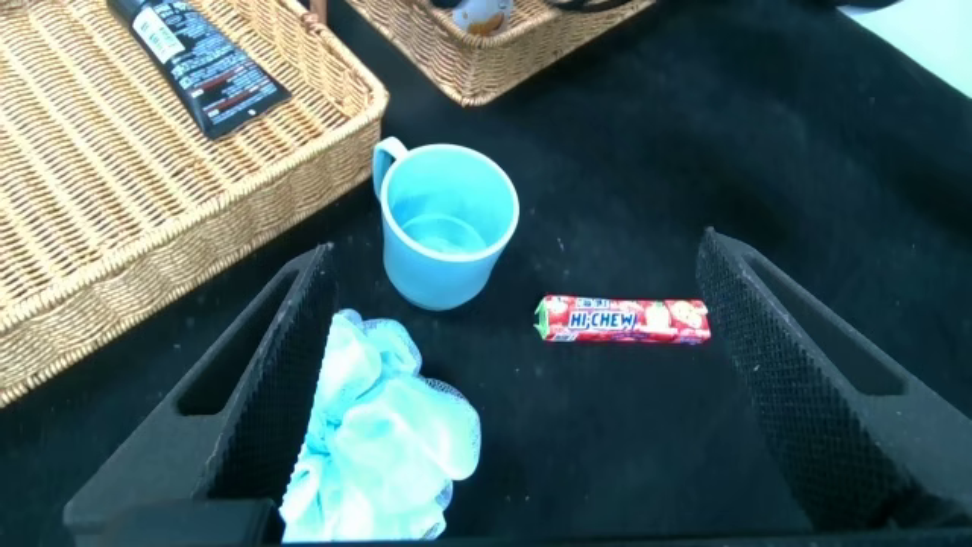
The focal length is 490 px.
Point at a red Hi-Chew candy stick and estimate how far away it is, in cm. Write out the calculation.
Location: (585, 319)
Opposite edges: (622, 340), (623, 301)
Apparent size = √((623 - 622)² + (340 - 301)²) = 39 px
Actual size ≈ 2.8 cm
Depth = focal length × actual size / apparent size = 490 × 2.8 / 39 = 35.2 cm
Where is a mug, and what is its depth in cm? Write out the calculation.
Location: (444, 187)
Opposite edges: (445, 145), (445, 309)
Apparent size = 309 - 145 = 164 px
Actual size ≈ 10.6 cm
Depth = focal length × actual size / apparent size = 490 × 10.6 / 164 = 31.7 cm
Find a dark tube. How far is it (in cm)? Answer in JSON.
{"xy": [228, 91], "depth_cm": 36.8}
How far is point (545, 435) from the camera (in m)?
0.319
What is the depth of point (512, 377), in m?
0.333
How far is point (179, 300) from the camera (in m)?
0.318
